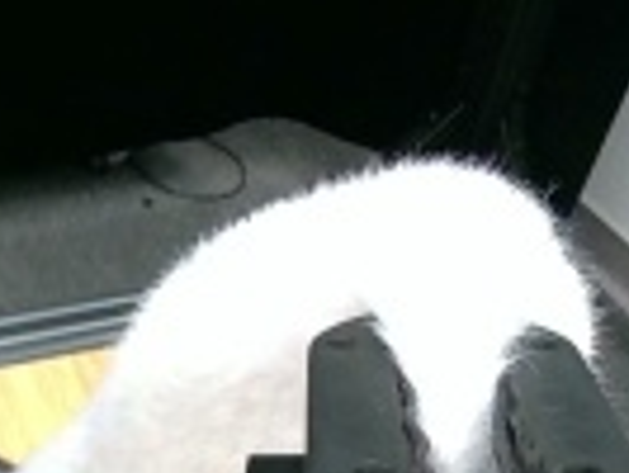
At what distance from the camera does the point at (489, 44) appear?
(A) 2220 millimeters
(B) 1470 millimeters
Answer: B
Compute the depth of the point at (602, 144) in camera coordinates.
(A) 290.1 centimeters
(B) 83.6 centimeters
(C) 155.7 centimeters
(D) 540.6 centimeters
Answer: C
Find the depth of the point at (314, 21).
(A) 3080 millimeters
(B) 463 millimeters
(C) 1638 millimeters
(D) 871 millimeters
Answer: C
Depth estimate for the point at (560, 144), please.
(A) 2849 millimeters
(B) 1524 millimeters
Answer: B
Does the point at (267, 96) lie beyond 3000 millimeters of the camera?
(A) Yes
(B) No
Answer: B
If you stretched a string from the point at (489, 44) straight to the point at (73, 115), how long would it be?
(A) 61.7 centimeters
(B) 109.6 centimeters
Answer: A
